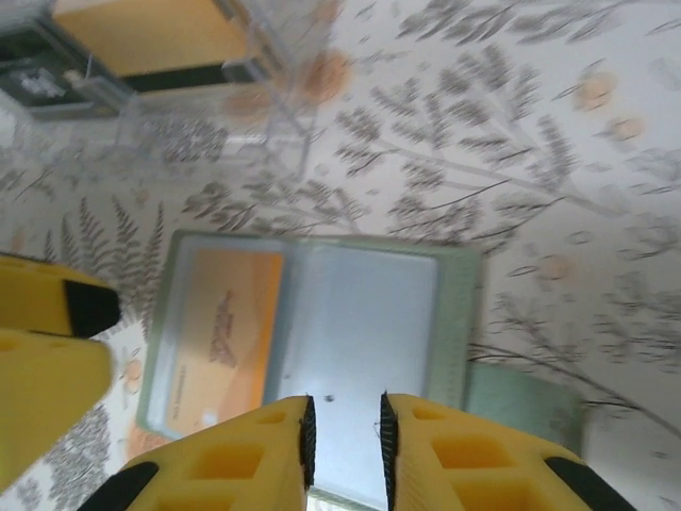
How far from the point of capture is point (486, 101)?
0.168 meters

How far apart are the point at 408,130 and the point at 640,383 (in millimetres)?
126

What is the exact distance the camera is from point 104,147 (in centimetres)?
26.6

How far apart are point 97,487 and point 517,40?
297 millimetres

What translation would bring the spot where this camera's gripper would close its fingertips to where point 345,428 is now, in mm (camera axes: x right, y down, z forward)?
(-1, 31, 67)

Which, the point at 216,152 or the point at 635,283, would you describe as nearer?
the point at 635,283

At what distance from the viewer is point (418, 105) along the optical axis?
18.1cm

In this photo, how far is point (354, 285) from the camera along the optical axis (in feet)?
0.556

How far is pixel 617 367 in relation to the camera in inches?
5.28

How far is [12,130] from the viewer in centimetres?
32.2

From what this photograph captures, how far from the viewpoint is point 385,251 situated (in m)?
0.169

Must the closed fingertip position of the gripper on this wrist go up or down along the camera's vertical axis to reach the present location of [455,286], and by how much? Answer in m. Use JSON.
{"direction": "up", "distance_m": 0.024}

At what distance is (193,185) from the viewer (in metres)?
0.229

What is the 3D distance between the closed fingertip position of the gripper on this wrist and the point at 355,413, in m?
0.071

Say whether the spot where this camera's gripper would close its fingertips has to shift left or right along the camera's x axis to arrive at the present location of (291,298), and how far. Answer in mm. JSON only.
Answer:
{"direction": "left", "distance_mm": 24}

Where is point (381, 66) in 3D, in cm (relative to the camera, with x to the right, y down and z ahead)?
(1.8, -8.7, 19.2)

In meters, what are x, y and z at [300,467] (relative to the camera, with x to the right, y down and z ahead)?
(-0.009, 0.042, 0.082)

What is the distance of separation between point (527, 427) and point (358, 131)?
0.451 ft

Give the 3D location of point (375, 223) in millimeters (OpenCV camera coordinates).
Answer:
(13, -14, 179)

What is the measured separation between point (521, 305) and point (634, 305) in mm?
35

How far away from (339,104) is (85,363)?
0.149m

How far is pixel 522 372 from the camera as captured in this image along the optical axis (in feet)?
0.475

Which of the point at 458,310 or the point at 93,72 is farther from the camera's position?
the point at 93,72

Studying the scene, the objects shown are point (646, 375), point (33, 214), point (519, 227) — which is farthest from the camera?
point (33, 214)

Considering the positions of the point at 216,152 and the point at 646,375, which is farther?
the point at 216,152

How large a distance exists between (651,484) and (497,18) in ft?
0.584

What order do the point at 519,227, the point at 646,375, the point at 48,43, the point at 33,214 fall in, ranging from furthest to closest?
the point at 33,214 → the point at 48,43 → the point at 519,227 → the point at 646,375
